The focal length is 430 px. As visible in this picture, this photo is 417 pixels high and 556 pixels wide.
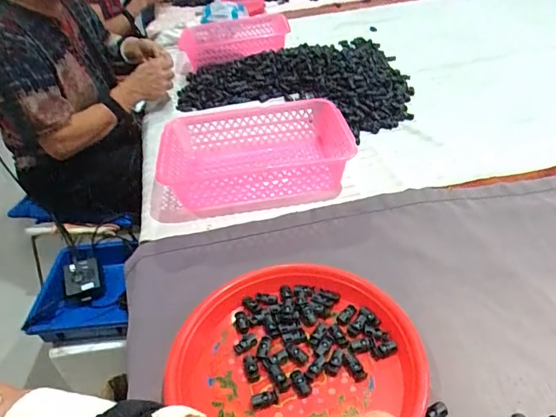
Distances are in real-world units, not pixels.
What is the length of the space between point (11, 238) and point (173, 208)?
149.7 cm

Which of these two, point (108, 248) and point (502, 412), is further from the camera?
point (108, 248)

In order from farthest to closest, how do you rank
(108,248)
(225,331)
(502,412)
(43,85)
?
(108,248)
(43,85)
(225,331)
(502,412)

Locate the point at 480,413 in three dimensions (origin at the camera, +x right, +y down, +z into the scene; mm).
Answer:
(195, 196, 414)

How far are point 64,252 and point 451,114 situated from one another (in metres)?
0.92

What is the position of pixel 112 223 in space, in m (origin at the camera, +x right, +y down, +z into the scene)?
(-0.417, 0.037, 1.087)

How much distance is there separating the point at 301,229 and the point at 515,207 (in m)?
0.31

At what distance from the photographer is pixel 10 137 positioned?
0.98 m

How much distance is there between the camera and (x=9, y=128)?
953mm

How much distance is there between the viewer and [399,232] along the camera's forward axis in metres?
0.61

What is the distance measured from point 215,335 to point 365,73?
0.71 meters

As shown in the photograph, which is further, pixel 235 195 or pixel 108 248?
pixel 108 248

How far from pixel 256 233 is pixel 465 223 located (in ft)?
0.98

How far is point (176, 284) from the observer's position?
0.58 meters

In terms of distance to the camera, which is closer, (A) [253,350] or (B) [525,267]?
(A) [253,350]

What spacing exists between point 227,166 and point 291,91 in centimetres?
29.7

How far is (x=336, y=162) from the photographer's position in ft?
2.12

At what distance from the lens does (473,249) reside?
1.875 ft

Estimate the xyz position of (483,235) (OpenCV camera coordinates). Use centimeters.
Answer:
(28.2, 3.6, 59.2)

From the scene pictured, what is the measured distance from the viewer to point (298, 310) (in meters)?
0.51

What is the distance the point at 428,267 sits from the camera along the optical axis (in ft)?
1.84

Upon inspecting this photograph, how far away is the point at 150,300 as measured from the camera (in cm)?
57.0

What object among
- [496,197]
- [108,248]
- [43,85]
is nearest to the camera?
[496,197]
